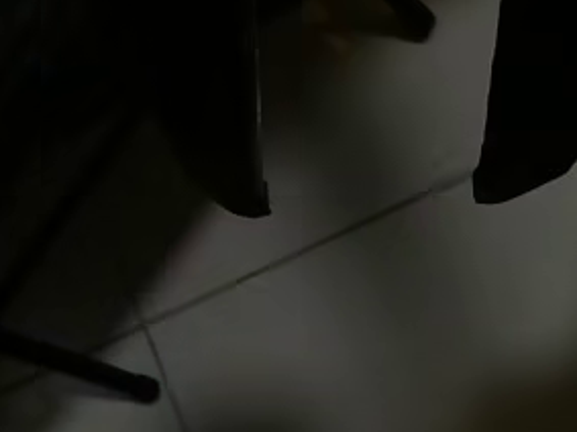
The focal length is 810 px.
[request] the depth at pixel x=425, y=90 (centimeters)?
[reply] 65.9 cm
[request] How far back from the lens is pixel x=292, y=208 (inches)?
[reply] 26.7 in
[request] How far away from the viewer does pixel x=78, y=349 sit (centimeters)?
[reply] 71.7 cm
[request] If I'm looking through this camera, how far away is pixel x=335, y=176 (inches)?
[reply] 26.4 in
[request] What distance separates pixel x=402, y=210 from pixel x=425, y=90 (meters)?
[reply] 0.098 m
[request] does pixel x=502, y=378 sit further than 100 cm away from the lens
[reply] no
